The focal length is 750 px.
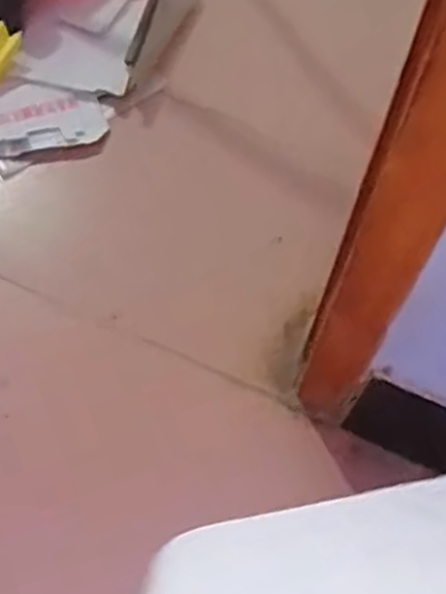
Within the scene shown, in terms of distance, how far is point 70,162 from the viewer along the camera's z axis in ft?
2.606

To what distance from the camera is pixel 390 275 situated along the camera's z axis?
450 millimetres

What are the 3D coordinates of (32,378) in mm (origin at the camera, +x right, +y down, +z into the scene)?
(-177, 76, 697)

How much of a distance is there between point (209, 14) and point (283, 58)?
0.477 feet

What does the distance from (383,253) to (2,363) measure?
40.8 cm

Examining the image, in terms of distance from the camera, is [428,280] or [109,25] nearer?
[428,280]

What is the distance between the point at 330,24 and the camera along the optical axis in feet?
3.918

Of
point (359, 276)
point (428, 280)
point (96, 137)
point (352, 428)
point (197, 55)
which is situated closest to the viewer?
point (359, 276)

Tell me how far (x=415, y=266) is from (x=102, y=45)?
1.774 ft

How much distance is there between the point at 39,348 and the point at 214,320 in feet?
0.547

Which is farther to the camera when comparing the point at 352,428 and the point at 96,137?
the point at 96,137

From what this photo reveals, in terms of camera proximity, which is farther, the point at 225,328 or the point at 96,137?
the point at 96,137

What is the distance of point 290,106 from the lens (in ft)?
4.153

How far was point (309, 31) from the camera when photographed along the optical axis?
1193 millimetres

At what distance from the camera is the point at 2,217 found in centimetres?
76.2

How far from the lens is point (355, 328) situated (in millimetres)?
510

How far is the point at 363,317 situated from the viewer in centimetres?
49.7

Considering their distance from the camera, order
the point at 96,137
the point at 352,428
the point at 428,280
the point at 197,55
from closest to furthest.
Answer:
the point at 428,280, the point at 352,428, the point at 96,137, the point at 197,55

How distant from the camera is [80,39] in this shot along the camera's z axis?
2.788 feet

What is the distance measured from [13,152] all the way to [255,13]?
20.99 inches

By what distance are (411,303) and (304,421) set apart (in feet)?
0.652

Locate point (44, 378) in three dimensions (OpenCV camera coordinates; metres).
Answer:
(-0.166, 0.076, 0.696)

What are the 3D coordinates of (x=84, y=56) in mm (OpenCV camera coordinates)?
(-154, -268, 833)
